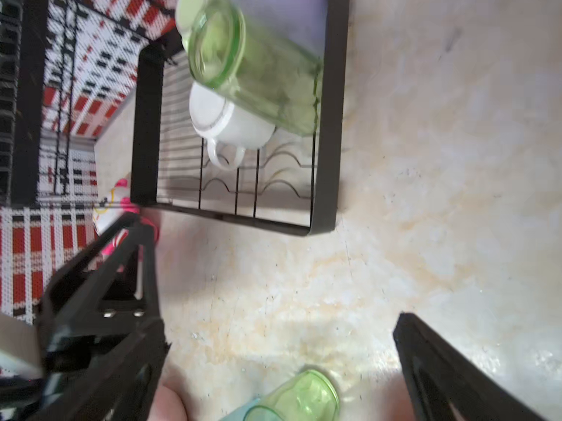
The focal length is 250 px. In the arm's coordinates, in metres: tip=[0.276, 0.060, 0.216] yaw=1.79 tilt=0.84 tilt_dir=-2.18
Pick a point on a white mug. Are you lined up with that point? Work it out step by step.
White mug: at (223, 122)
Going straight down, the gripper lands at: (398, 269)
Error right in the image ≈ -0.155 m
Error up in the image ≈ 0.150 m
Image right, in the arm's axes = (cos(yaw), sin(yaw)) = (cos(1.79), sin(1.79)) = (-0.217, 0.976)
Image up, in the arm's axes = (-sin(yaw), cos(yaw)) = (-0.976, -0.217)
Move = error right · image right + error up · image up = -0.155 · (-0.217, 0.976) + 0.150 · (-0.976, -0.217) = (-0.113, -0.184) m
Target = tip + move = (0.276, 0.060) + (-0.113, -0.184) = (0.163, -0.124) m
Length of the move = √((-0.113)² + (-0.184)²) = 0.216 m
Lined up (within 0.02 m)? 0.216 ≥ 0.02, so no
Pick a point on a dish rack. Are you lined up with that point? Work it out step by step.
Dish rack: at (279, 193)
Going straight down, the gripper lands at: (398, 269)
Error right in the image ≈ -0.144 m
Error up in the image ≈ 0.084 m
Image right, in the arm's axes = (cos(yaw), sin(yaw)) = (cos(1.79), sin(1.79)) = (-0.217, 0.976)
Image up, in the arm's axes = (-sin(yaw), cos(yaw)) = (-0.976, -0.217)
Move = error right · image right + error up · image up = -0.144 · (-0.217, 0.976) + 0.084 · (-0.976, -0.217) = (-0.051, -0.159) m
Target = tip + move = (0.276, 0.060) + (-0.051, -0.159) = (0.225, -0.099) m
Length of the move = √((-0.051)² + (-0.159)²) = 0.167 m
Lined up (within 0.02 m)? 0.167 ≥ 0.02, so no
